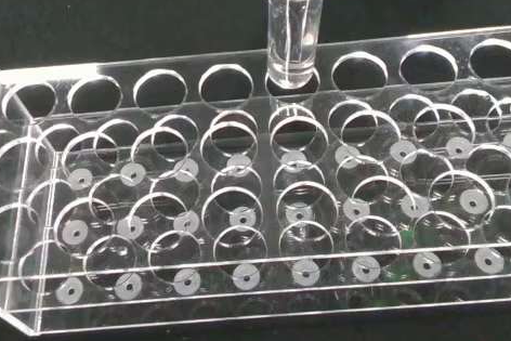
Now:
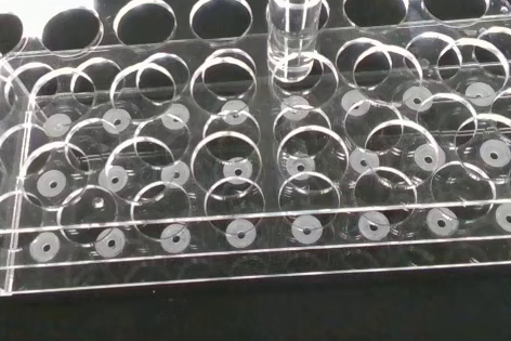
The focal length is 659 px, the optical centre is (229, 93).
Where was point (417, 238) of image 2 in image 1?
[405, 280]
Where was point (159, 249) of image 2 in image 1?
[173, 292]
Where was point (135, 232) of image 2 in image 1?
[152, 276]
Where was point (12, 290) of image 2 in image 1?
[40, 330]
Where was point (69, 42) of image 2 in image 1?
[89, 102]
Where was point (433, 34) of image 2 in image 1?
[413, 95]
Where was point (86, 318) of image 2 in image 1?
out of view
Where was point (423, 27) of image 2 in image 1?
[404, 90]
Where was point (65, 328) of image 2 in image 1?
out of view
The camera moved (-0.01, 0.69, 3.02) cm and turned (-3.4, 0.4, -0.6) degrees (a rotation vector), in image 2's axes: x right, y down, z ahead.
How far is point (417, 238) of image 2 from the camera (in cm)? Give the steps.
Same point in image 1: (405, 280)
Lens distortion: small
Without the rotation = (405, 280) rotated by (3.4, -0.4, 0.6) degrees = (396, 240)
Disparity in x = 396 - 417 = -21 px
Pixels from centre = 396 - 229 = 167 px
Depth = (focal length · move right - pixels from centre · move ahead) / disparity = (659 · (-0.01) - 167 · 3.02) / (-21) = (-6.59 - 504.34) / (-21) = -510.93 / (-21) = 24.3 cm
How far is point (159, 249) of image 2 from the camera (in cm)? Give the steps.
Same point in image 1: (173, 292)
Lens distortion: small
Without the rotation = (173, 292) rotated by (3.4, -0.4, 0.6) degrees = (167, 250)
Disparity in x = 167 - 159 = 8 px, too small to triangulate
Depth by eye ≈ 24.0 cm
